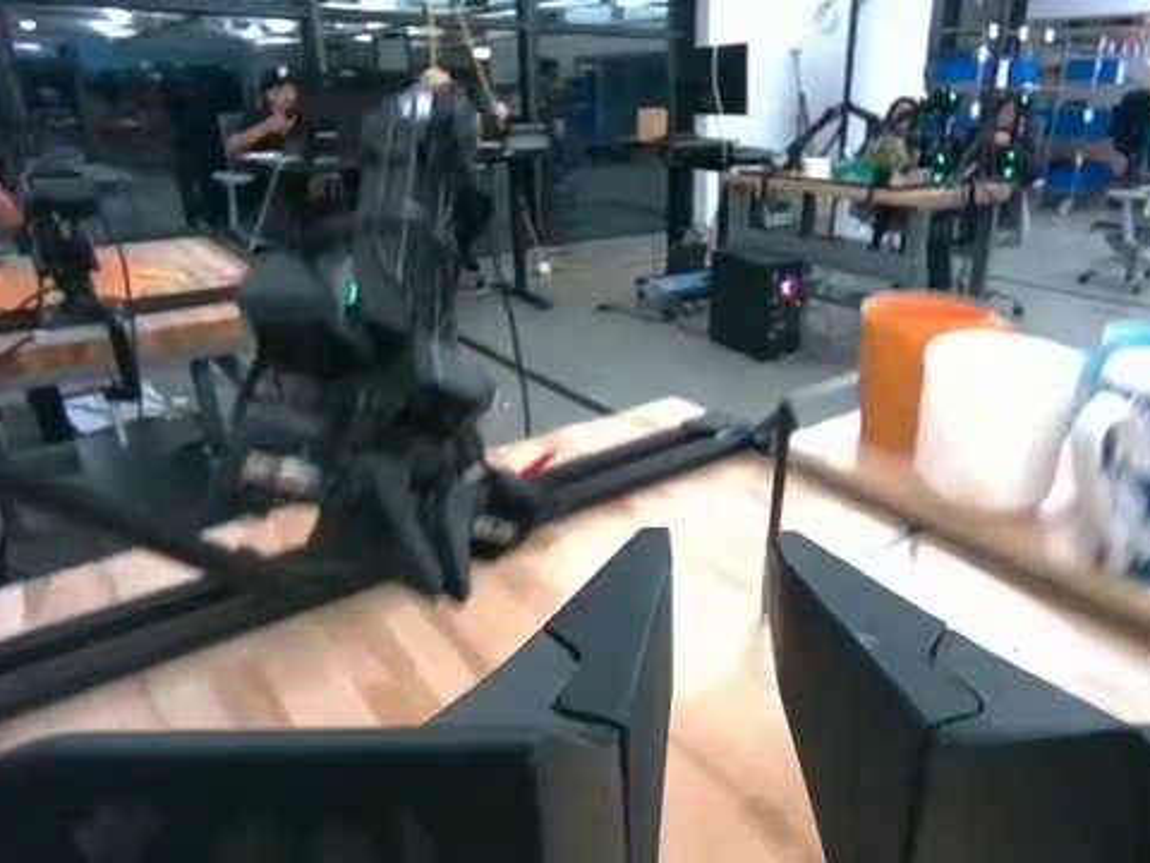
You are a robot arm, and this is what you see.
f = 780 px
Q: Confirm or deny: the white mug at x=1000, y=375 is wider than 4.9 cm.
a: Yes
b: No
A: a
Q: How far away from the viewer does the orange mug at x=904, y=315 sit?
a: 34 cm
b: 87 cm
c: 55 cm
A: c
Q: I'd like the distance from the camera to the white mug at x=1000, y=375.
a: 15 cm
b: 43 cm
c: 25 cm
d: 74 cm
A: b
